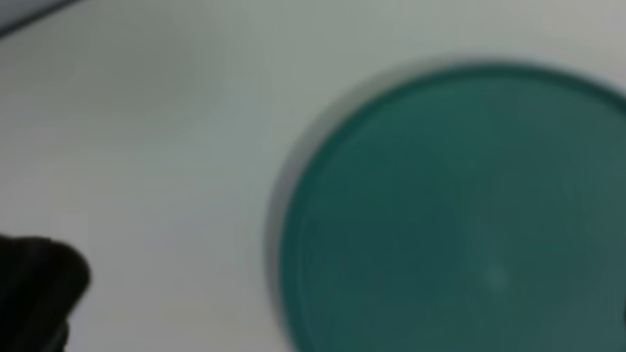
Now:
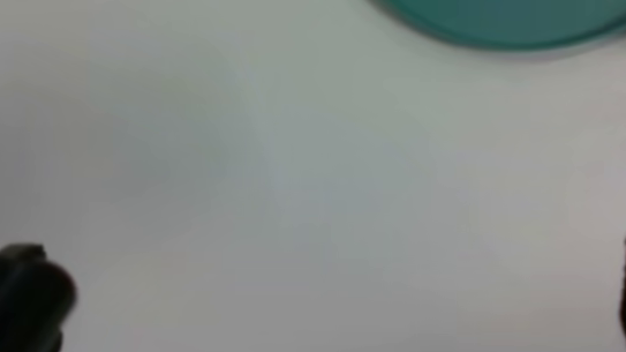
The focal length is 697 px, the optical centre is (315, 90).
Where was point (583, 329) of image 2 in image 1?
out of view
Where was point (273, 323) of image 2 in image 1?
out of view
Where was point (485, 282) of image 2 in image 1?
out of view
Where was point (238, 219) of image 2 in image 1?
out of view
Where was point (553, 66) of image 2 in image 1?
out of view
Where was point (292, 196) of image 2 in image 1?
out of view
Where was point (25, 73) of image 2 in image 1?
out of view
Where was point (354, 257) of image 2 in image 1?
out of view
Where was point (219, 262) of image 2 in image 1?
out of view
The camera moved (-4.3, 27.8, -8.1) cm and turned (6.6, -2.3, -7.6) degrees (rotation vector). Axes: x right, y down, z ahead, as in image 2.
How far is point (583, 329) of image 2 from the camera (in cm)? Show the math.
Match in image 1: out of view, so can't triangulate
Estimated depth ≈ 37.6 cm
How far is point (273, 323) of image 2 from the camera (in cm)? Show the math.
Match in image 1: out of view, so can't triangulate
Estimated depth ≈ 41.1 cm
